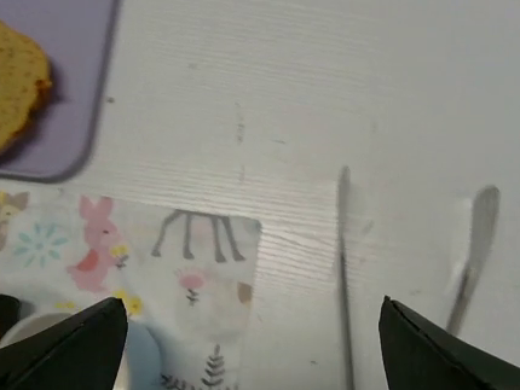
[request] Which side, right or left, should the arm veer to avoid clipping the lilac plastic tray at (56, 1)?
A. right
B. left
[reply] A. right
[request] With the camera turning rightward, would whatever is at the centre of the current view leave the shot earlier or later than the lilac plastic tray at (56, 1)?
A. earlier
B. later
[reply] B. later
